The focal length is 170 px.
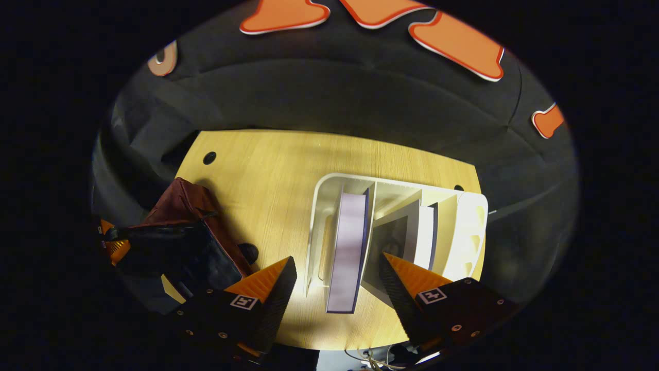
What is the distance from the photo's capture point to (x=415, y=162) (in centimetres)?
46.2

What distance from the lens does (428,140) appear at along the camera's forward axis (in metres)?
0.381

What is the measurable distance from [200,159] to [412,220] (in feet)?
2.104

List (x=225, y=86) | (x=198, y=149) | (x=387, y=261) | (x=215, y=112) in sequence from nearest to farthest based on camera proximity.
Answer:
1. (x=387, y=261)
2. (x=225, y=86)
3. (x=215, y=112)
4. (x=198, y=149)

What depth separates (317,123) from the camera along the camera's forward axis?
40.4 cm

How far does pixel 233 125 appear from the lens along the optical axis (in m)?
0.433

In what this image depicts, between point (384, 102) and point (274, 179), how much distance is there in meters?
0.340

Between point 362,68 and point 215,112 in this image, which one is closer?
point 362,68

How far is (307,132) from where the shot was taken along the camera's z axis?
1.606 feet

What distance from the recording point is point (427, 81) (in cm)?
16.9

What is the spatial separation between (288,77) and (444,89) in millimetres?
267

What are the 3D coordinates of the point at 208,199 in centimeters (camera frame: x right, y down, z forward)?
(-30.9, 2.7, 33.8)

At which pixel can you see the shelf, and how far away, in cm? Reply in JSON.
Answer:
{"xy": [322, 216], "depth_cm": 38.6}

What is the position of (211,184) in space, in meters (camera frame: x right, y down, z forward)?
(-0.365, -0.019, 0.415)

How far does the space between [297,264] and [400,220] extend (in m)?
0.266

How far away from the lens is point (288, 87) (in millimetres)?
254

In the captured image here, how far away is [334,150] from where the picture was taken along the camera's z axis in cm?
46.6

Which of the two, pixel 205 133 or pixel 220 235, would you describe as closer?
pixel 220 235
